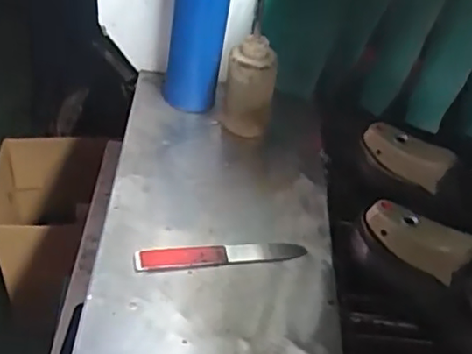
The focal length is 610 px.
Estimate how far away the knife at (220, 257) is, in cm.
59.4
